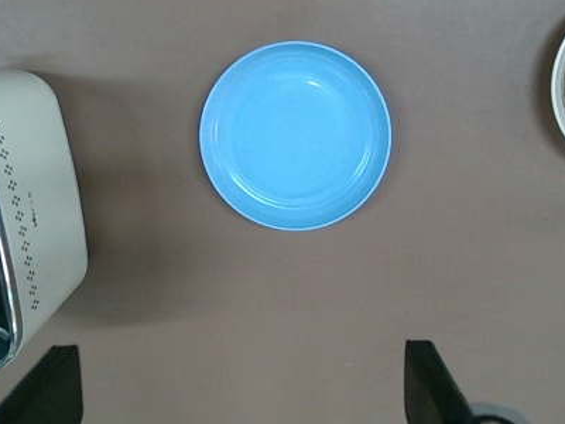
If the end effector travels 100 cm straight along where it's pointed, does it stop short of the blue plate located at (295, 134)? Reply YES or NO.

NO

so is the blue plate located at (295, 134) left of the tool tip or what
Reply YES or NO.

NO

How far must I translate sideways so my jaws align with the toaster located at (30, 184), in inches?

left: 8.3 in

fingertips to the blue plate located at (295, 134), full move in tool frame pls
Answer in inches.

right: 1.0 in; up: 1.5 in; forward: 16.8 in

